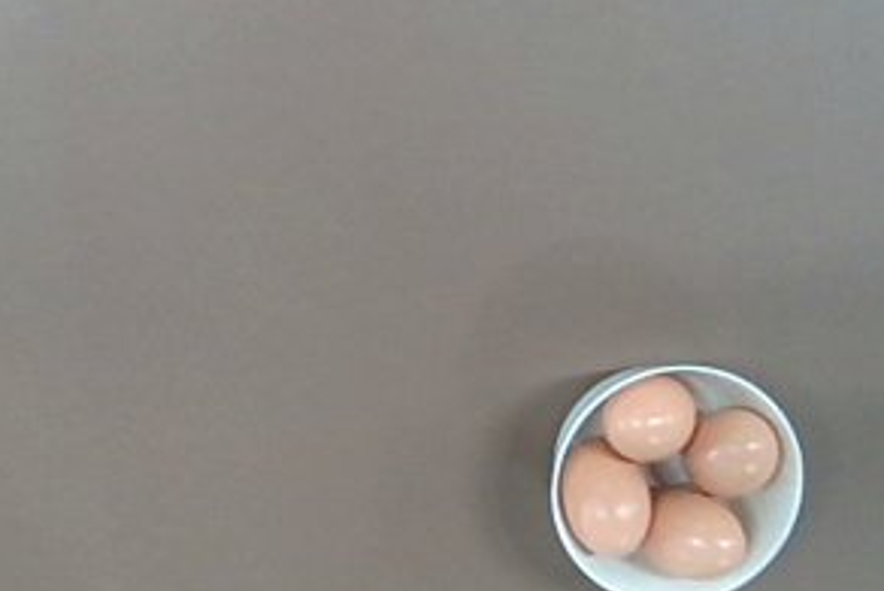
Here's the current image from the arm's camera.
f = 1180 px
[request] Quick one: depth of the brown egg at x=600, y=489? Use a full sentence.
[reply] From the viewpoint of this photo, the brown egg at x=600, y=489 is 0.546 m away.
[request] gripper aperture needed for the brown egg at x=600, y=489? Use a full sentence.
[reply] Edge to edge, the brown egg at x=600, y=489 spans 0.040 m.
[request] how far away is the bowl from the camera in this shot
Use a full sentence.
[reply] The bowl sits 0.552 m from the camera.
